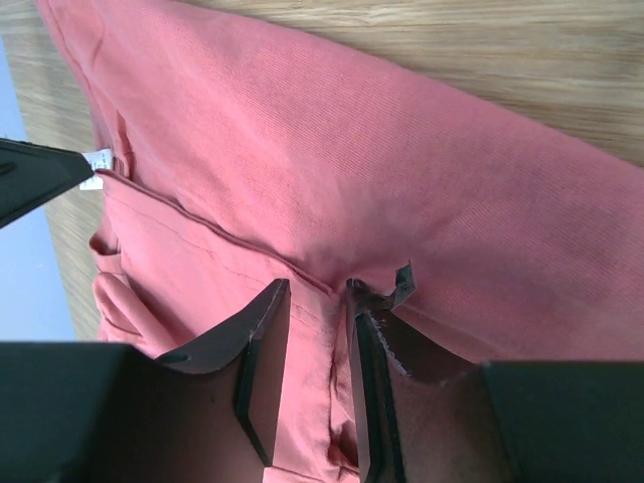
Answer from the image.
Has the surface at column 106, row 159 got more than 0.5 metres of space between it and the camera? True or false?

False

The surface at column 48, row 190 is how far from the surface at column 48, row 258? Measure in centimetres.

They're about 32.6 centimetres apart.

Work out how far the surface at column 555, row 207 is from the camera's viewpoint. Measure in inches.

Roughly 3.4 inches.

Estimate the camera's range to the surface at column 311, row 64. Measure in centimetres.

I'd say 12.1 centimetres.

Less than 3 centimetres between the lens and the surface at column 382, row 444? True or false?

False

